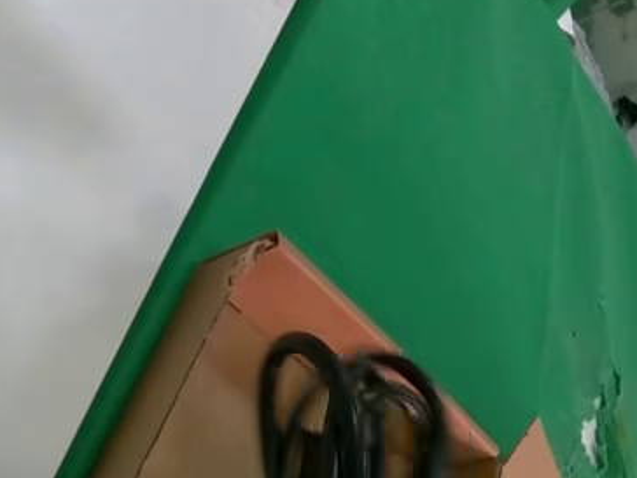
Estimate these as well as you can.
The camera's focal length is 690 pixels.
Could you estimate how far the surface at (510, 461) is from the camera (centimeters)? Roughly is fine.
35
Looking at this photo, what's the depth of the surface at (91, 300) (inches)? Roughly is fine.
10
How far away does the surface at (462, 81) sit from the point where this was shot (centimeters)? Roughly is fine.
55
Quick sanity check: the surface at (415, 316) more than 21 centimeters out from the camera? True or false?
True.
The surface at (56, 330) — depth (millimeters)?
243
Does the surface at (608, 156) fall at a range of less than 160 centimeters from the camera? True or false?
True.
